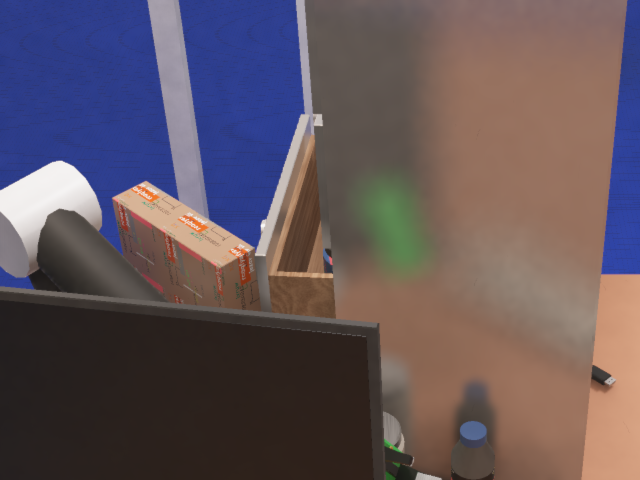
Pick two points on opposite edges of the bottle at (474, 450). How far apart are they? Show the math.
Actual size ~ 4.5 cm
Edges: (452, 450), (492, 450)
Size in pixels = 492 - 452 = 40 px
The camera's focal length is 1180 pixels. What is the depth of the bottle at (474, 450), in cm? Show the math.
Distance from the camera = focal length * actual size / size in pixels = 1180 * 4.5 / 40 = 132.8 cm
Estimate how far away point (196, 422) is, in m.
1.03
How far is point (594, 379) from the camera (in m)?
1.58
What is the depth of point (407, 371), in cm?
134.7
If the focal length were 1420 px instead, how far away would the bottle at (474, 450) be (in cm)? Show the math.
Distance from the camera = focal length * actual size / size in pixels = 1420 * 4.5 / 40 = 159.8 cm
